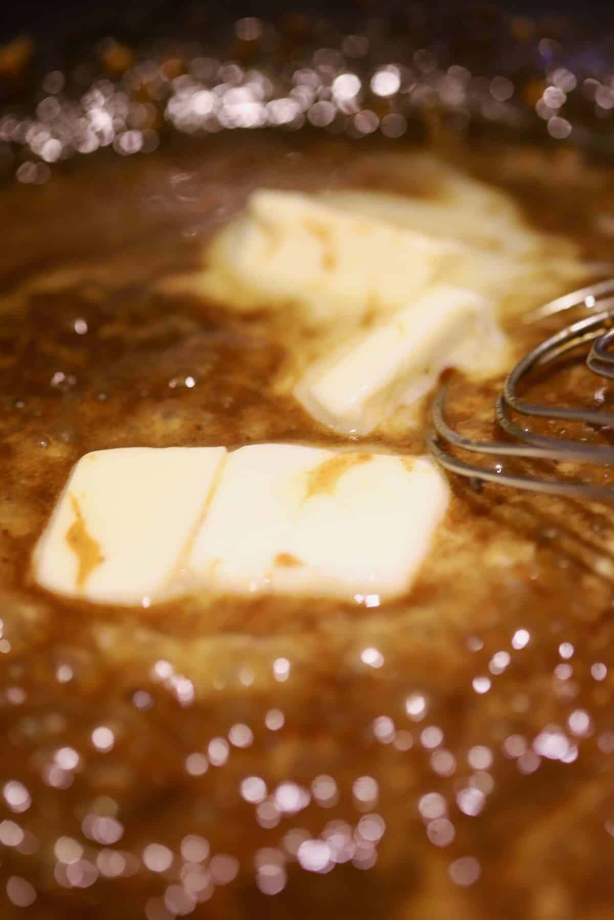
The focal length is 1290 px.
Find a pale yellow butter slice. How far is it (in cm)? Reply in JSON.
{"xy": [318, 524], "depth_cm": 18.2}
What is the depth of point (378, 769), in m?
0.167
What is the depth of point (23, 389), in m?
0.218
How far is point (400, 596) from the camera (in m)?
0.178
